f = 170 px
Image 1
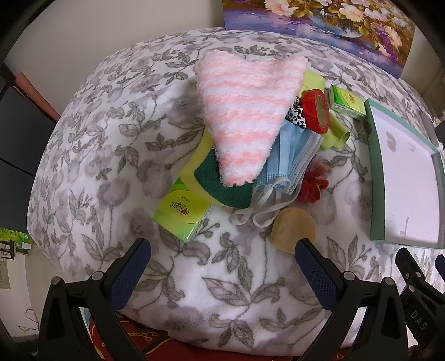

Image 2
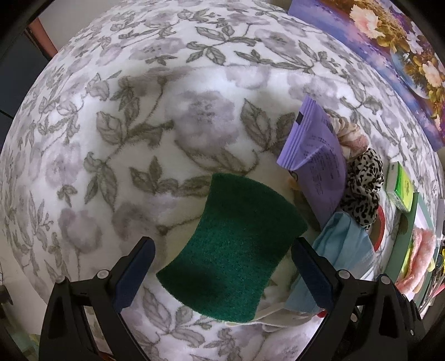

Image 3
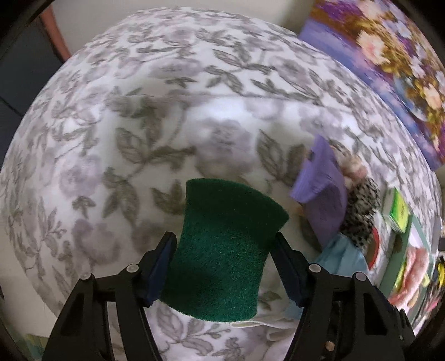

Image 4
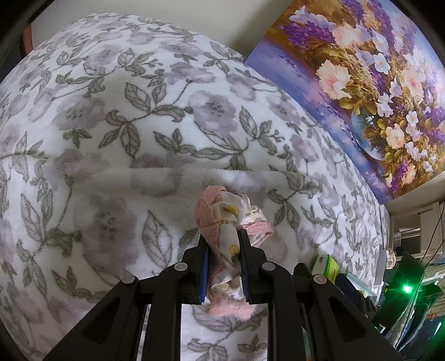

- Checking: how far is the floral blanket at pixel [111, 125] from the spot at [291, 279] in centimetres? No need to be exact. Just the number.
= 20
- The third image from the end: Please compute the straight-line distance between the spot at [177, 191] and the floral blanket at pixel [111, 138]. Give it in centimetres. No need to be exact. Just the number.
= 9
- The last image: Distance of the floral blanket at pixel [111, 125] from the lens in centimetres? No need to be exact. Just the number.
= 14
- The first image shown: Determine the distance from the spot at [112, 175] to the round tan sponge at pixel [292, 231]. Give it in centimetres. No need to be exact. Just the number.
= 25
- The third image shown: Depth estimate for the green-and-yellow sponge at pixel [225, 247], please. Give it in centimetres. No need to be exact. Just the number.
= 10
